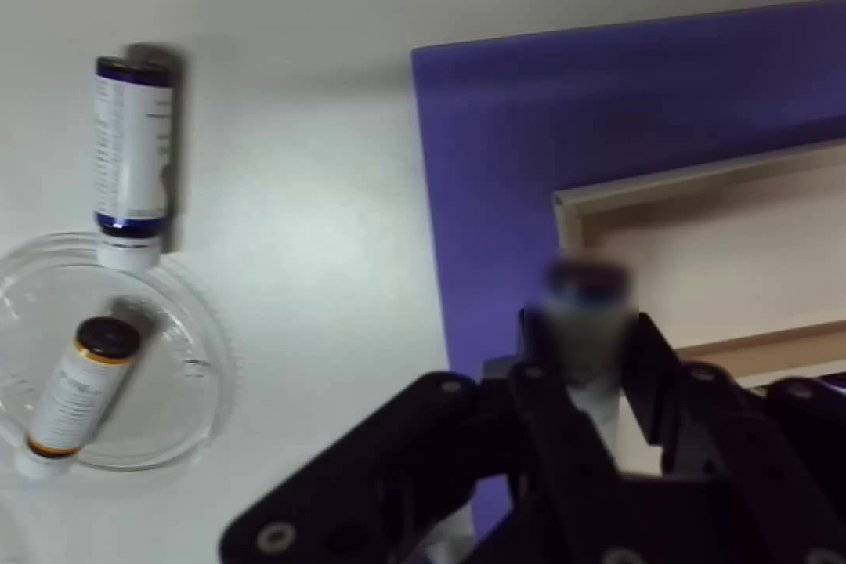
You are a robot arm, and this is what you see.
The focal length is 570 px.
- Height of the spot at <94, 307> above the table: 0 centimeters.
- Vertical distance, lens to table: 24 centimeters.
